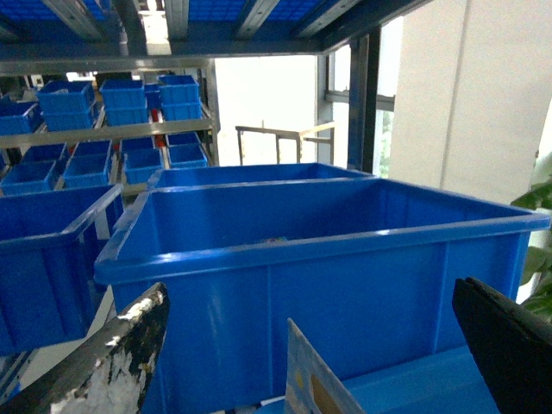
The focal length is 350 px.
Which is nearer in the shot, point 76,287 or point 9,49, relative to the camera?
point 76,287

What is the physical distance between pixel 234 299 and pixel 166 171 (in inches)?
26.16

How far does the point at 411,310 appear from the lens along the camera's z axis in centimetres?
36.9

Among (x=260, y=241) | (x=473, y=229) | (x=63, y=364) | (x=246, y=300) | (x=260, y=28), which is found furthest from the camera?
(x=260, y=28)

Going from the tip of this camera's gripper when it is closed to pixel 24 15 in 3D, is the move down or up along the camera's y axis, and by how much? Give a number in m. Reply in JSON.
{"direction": "up", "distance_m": 0.420}

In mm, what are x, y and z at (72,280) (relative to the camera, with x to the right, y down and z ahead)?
(-306, 96, 497)

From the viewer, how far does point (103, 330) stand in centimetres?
7.7

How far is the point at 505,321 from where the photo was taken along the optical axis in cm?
8.1

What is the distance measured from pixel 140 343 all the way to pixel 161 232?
0.545 m

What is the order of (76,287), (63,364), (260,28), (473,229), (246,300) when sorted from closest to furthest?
(63,364) < (246,300) < (473,229) < (76,287) < (260,28)

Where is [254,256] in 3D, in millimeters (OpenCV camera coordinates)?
(-26, 35, 294)

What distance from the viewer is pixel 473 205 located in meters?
0.479

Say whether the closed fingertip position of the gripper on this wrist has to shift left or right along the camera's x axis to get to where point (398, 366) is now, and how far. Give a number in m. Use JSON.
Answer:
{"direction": "right", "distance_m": 0.114}

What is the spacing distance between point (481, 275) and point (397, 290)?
0.113 meters

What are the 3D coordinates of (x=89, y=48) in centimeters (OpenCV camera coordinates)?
(-44.1, -37.7, 77.8)

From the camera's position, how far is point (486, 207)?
0.458 metres

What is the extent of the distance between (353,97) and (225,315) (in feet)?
2.227

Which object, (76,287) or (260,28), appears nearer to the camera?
(76,287)

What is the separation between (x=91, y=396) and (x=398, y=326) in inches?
13.91

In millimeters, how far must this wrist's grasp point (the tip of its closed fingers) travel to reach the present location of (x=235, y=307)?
220

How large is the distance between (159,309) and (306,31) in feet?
2.904

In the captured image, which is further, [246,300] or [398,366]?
[398,366]

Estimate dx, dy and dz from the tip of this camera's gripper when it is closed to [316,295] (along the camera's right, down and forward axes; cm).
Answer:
(2.2, 5.4, 22.7)

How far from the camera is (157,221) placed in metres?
0.590

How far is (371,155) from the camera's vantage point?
2.855ft

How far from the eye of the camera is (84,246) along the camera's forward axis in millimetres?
524

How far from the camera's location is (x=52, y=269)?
0.479 m
